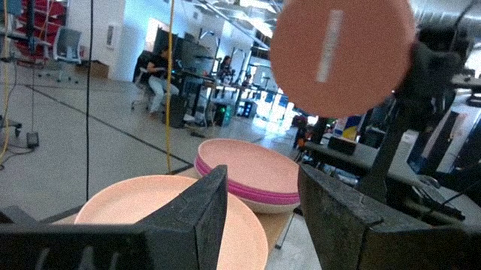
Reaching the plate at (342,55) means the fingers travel 11 cm to the right, 5 cm up and 22 cm forward.
